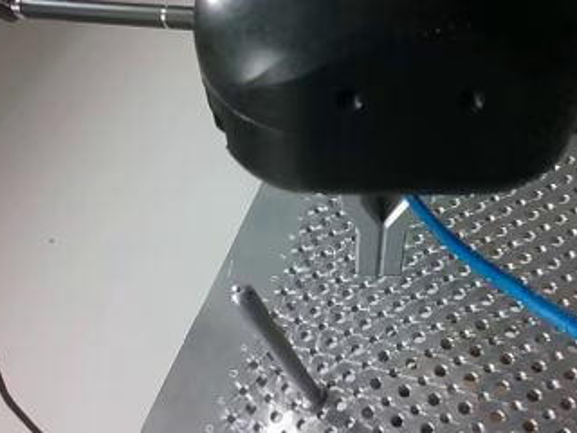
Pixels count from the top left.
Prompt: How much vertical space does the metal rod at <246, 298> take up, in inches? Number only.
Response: 6.1

